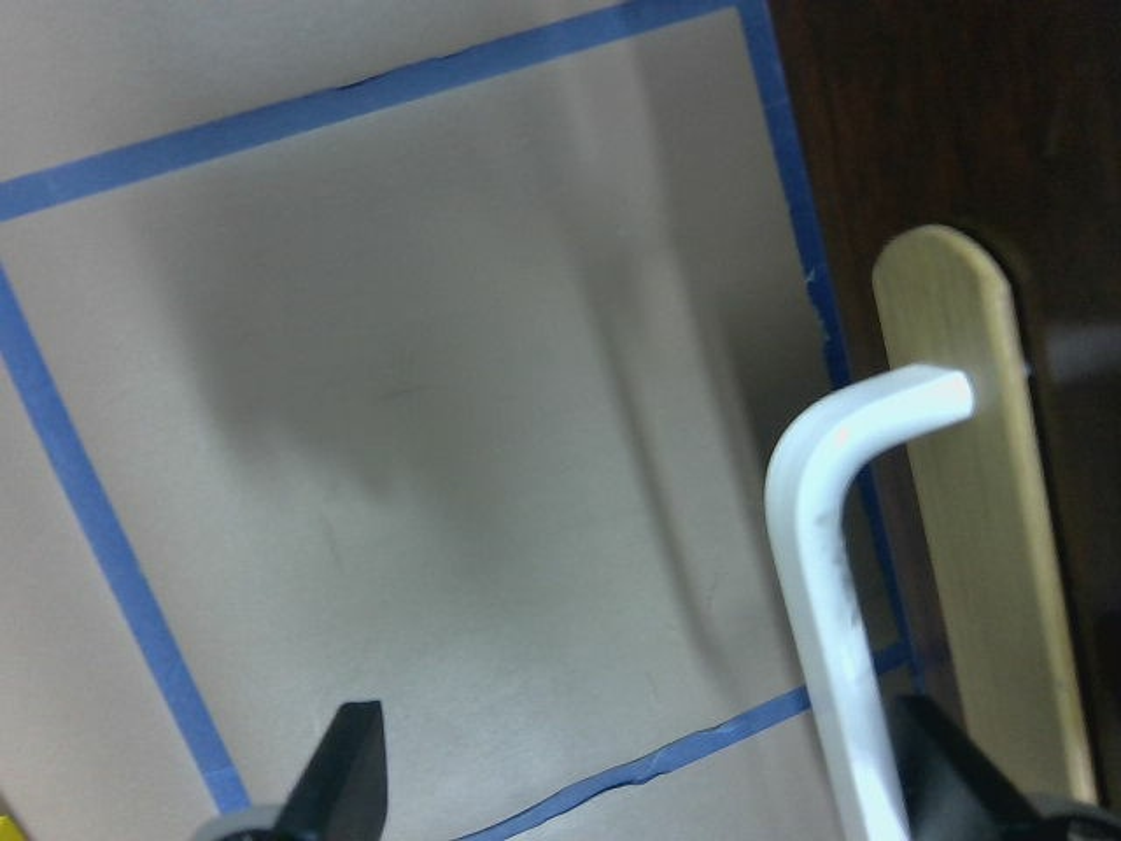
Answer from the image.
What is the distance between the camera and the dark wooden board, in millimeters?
142
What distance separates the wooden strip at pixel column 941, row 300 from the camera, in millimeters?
157
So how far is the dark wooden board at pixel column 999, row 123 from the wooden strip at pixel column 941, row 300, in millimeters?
33
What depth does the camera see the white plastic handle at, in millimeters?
162
